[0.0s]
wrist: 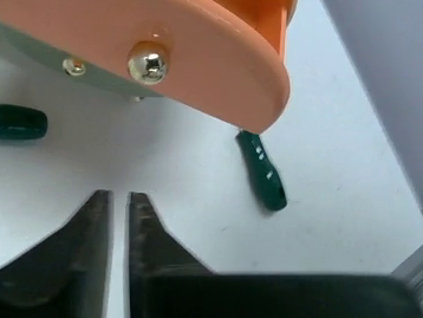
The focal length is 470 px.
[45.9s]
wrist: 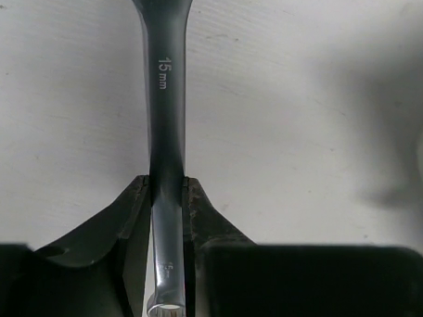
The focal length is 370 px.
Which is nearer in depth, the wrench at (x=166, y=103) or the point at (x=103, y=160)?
The wrench at (x=166, y=103).

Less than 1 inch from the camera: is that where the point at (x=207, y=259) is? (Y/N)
N.

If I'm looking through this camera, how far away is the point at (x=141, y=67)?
7 inches.

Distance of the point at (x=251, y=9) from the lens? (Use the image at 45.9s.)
7 inches.

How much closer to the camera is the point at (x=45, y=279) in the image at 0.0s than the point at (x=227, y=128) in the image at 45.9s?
5 inches.

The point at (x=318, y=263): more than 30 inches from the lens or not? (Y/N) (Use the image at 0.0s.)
N.

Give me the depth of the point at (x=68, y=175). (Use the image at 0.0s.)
16 inches.

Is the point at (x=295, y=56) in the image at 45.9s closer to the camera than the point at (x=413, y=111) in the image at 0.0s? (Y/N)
Y.

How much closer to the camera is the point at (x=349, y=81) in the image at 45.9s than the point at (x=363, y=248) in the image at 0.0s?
17 inches.

